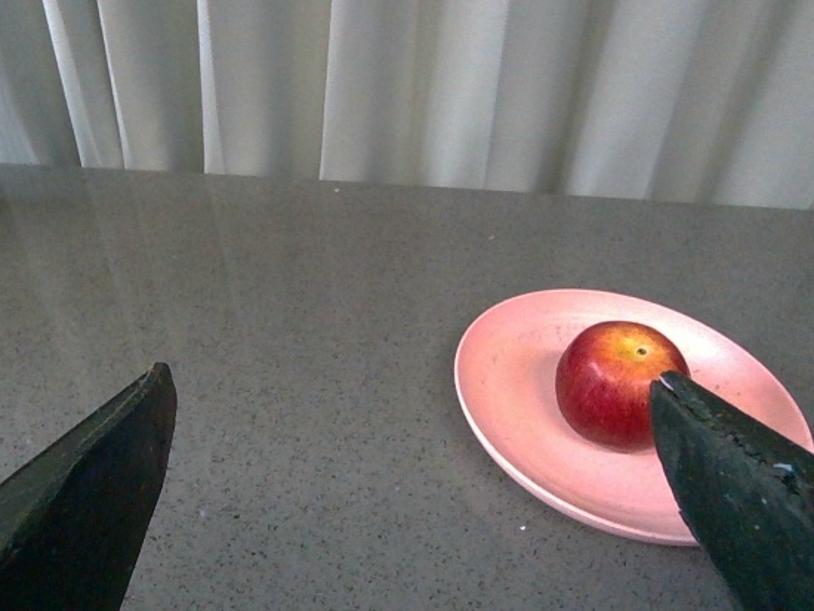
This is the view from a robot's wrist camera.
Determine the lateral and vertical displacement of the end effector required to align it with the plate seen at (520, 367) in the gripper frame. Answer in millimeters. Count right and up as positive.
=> 119, -223
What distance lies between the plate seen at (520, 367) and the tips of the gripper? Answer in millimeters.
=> 371
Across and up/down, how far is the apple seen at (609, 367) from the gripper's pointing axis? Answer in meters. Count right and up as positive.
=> 0.146, -0.162
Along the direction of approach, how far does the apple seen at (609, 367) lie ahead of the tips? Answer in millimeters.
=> 199
